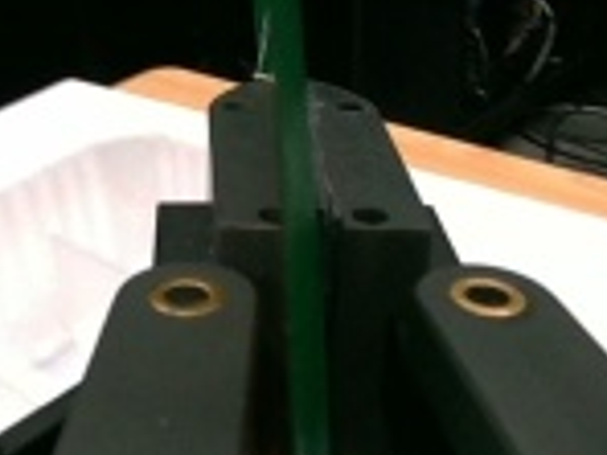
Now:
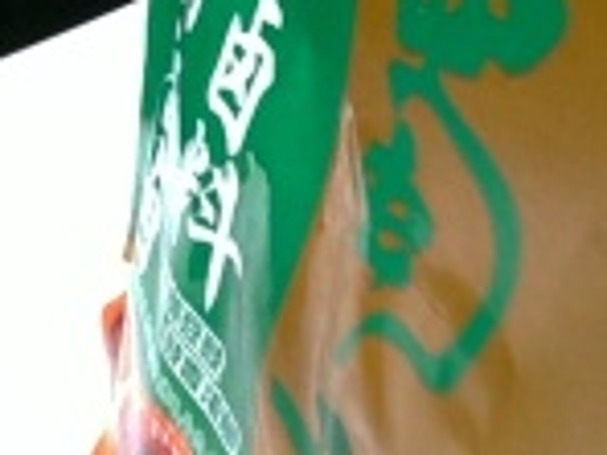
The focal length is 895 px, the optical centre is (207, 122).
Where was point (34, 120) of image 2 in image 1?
out of view
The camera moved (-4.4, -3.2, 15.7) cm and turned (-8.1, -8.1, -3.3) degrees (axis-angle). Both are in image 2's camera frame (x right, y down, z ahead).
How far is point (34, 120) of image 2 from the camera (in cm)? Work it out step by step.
In image 1: out of view, so can't triangulate
Depth ≈ 47.0 cm
